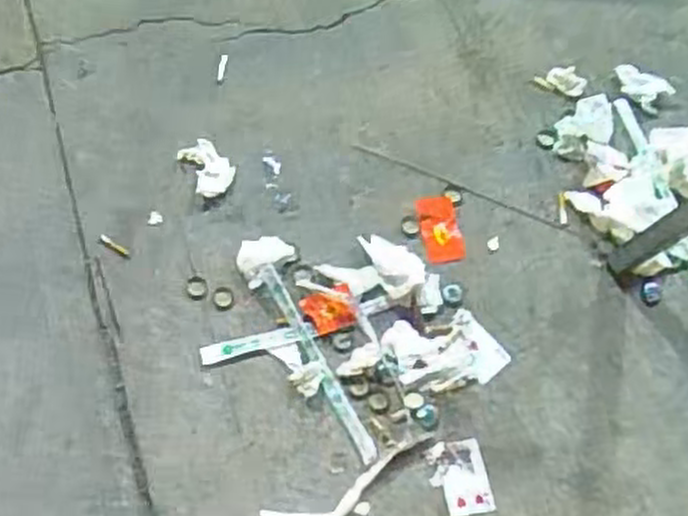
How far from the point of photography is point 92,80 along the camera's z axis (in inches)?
47.23

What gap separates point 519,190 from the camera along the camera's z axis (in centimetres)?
123.1

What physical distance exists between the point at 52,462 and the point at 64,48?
2.092 feet

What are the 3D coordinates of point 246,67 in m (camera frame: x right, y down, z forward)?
(-0.155, -0.304, 1.243)

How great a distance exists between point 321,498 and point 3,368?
452mm

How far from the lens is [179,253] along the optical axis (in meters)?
1.126

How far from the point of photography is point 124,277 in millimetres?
1105

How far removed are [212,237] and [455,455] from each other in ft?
1.420

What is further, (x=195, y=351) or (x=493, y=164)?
(x=493, y=164)

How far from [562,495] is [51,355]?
688 mm

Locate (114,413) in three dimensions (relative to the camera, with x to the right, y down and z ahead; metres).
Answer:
(-0.304, 0.206, 1.046)

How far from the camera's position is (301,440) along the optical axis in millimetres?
1076

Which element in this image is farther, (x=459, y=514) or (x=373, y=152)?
(x=373, y=152)

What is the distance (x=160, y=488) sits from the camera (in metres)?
1.028

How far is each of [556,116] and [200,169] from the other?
55.4 cm

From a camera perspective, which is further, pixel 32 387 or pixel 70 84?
pixel 70 84

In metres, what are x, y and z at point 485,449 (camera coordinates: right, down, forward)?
(0.177, 0.245, 1.120)

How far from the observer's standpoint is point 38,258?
1.113 m

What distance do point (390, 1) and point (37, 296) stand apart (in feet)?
2.406

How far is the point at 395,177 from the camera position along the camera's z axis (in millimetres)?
1214

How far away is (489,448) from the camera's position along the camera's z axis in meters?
1.121
